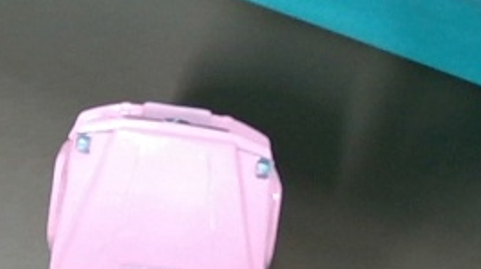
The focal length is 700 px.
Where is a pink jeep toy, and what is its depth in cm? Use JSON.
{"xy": [166, 190], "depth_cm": 14.6}
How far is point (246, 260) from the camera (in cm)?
14.5
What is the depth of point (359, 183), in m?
0.20
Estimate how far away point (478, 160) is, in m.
0.20
